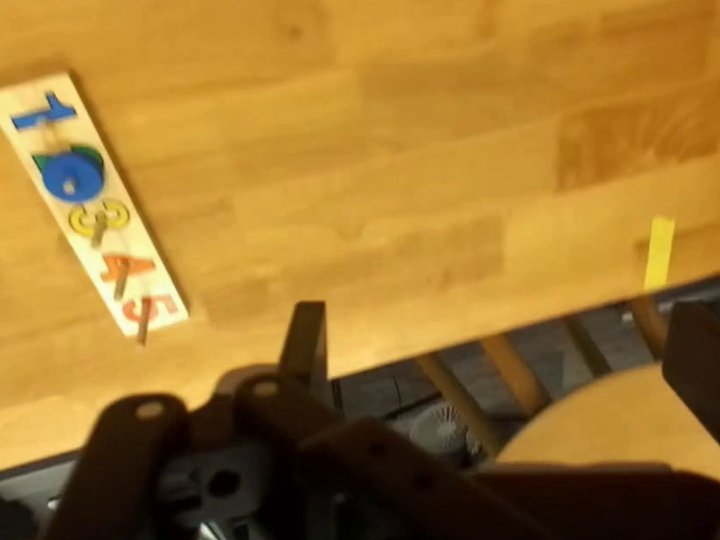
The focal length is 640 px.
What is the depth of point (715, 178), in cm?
58.4
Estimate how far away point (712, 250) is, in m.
0.64
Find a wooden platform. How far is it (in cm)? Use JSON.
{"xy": [129, 242], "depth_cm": 47.9}
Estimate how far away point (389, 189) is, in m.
0.51
